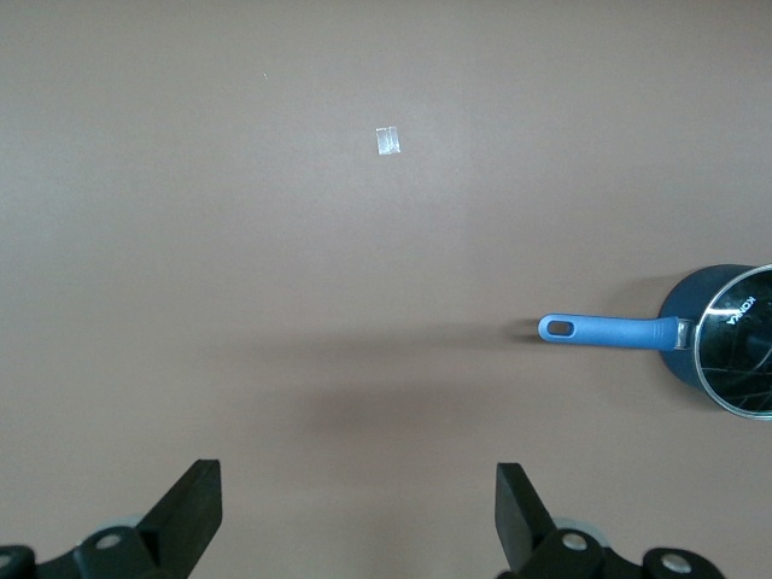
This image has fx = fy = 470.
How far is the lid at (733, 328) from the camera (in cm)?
52.0
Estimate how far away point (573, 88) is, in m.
0.541
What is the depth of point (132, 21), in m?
0.529
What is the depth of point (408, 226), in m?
0.564
